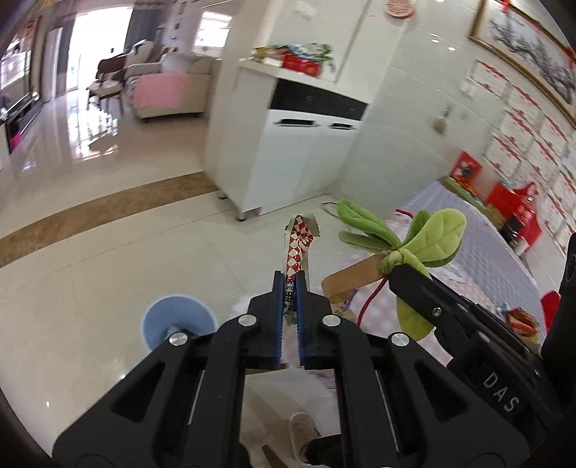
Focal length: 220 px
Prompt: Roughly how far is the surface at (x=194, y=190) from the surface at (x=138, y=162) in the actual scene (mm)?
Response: 610

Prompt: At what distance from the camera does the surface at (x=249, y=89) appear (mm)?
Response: 899

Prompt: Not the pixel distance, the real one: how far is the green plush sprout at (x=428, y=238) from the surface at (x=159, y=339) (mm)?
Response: 828

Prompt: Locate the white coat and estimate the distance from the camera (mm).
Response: not visible

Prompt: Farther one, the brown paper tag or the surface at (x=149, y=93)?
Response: surface at (x=149, y=93)

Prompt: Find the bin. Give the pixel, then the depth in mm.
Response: (x=178, y=320), 677 mm

